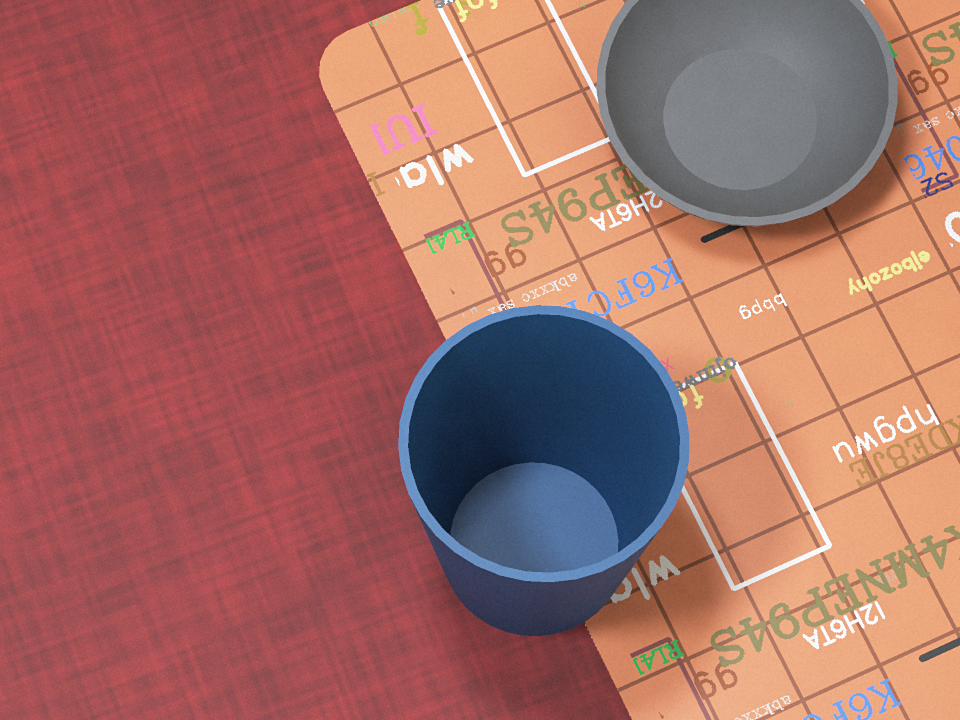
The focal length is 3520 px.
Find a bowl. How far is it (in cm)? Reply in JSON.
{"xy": [747, 103], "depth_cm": 123.3}
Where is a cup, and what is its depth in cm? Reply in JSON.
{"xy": [542, 462], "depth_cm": 118.7}
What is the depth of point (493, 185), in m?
1.225
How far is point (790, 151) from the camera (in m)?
1.227
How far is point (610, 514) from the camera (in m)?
1.181
